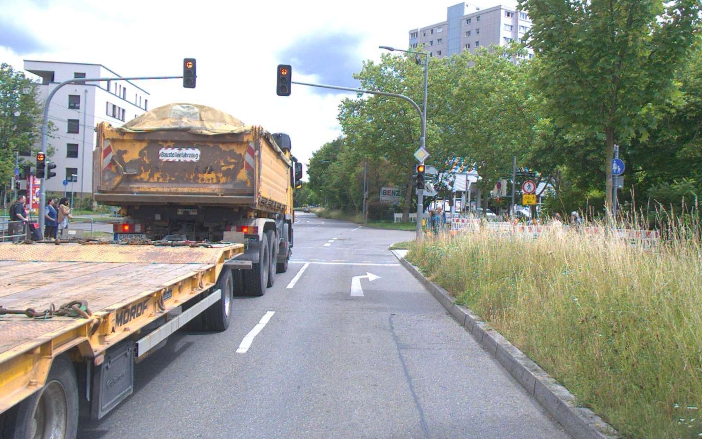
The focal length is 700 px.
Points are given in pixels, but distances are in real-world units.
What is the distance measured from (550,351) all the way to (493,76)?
197 ft

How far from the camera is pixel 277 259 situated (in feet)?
46.6

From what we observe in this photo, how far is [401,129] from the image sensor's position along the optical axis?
58923mm

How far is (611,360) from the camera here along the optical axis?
5.40 m

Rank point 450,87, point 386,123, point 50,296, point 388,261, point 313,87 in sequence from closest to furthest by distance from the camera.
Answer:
point 50,296 < point 388,261 < point 313,87 < point 450,87 < point 386,123

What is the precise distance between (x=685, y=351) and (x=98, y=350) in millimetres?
3878

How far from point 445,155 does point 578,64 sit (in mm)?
49295

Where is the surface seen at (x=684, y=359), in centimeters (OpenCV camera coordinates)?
(219, 87, 453)

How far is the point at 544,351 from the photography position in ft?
21.1

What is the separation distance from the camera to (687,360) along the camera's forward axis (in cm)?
480

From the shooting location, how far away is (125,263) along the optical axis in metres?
7.44

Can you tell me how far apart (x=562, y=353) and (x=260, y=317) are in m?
5.04

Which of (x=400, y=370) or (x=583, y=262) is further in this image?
(x=583, y=262)

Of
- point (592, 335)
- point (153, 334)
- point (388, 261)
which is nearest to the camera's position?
point (153, 334)

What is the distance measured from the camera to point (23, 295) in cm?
475

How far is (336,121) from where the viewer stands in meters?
61.5

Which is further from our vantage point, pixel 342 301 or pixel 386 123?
pixel 386 123

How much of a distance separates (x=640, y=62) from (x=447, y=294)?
501cm

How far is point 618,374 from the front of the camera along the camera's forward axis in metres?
5.10

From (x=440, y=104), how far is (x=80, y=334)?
5831cm

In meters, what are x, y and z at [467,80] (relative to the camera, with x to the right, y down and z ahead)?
(9.68, -10.93, 57.56)

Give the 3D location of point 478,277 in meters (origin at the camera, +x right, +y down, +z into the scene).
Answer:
(2.06, 0.89, 11.30)
